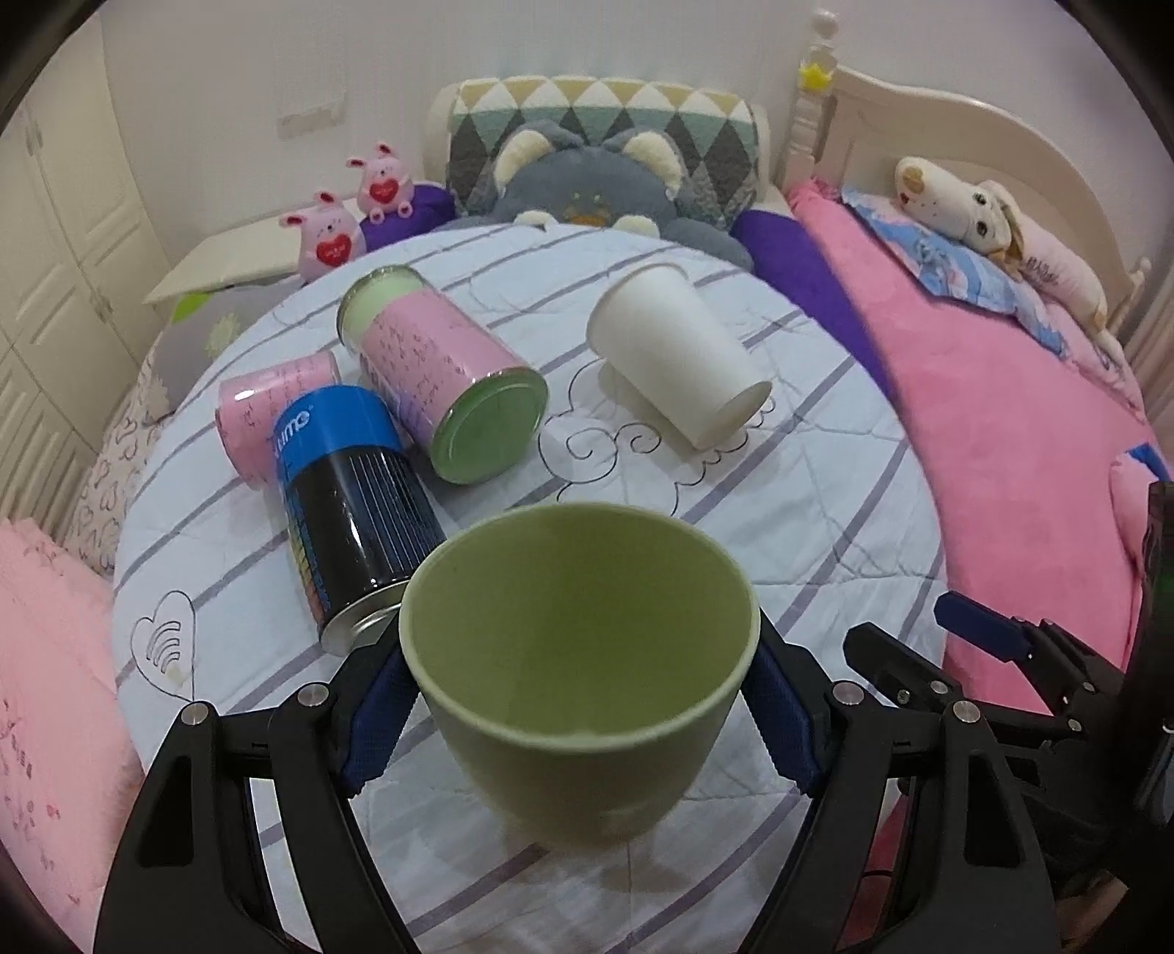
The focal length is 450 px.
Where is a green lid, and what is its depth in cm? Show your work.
Position in the image: (483, 435)
Edges: (451, 482), (531, 368)
Size in pixels = sqrt((531 - 451)**2 + (482 - 368)**2) = 139 px
Real size ~ 6.3 cm
Depth = focal length * real size / size in pixels = 450 * 6.3 / 139 = 20.4 cm
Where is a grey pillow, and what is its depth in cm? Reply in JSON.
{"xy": [238, 312], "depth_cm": 76.1}
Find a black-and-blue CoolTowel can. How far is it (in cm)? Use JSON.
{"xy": [365, 525], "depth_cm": 14.5}
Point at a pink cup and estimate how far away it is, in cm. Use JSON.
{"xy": [254, 398], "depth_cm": 17.9}
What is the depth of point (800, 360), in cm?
27.8
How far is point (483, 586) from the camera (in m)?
0.111
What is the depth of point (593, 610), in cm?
12.5
